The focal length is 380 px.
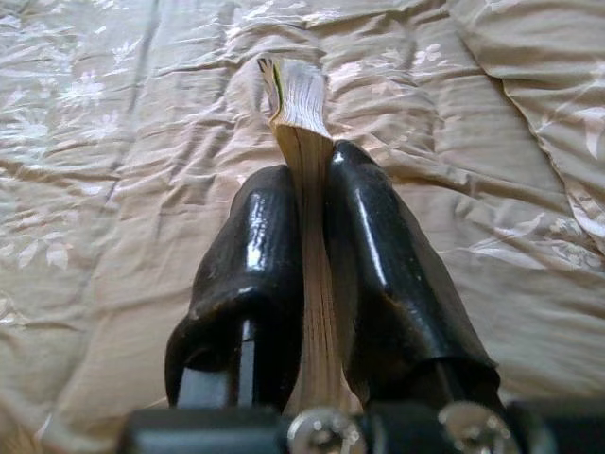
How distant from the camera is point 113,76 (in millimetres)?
613

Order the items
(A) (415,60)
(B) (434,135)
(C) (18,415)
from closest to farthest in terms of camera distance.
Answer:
(C) (18,415), (B) (434,135), (A) (415,60)

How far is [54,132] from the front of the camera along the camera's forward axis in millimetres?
560

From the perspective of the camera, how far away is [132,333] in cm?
38.8

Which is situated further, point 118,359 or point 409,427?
point 118,359

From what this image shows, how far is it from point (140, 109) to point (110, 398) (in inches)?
15.66

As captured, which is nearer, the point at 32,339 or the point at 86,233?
the point at 32,339

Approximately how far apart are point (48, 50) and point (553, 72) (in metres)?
0.780

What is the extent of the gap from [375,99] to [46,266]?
45.9 centimetres

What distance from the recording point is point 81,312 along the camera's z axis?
1.332 ft

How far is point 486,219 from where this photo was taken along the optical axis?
1.301ft

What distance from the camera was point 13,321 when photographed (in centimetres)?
40.9

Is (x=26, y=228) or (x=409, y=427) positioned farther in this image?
(x=26, y=228)

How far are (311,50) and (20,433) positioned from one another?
589mm

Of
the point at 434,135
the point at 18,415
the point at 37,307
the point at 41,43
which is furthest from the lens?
the point at 41,43

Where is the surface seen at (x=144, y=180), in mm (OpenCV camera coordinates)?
(-201, -56, 490)

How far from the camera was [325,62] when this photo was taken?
566 millimetres

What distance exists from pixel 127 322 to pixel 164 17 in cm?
55.3

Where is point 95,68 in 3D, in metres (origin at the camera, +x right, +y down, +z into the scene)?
(-0.341, -0.259, 0.630)

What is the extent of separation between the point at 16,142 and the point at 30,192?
112mm

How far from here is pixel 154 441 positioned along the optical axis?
4.8 cm

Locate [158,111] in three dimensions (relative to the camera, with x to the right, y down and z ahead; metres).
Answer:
(-0.208, -0.165, 0.556)

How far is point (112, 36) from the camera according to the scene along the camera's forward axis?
669 millimetres
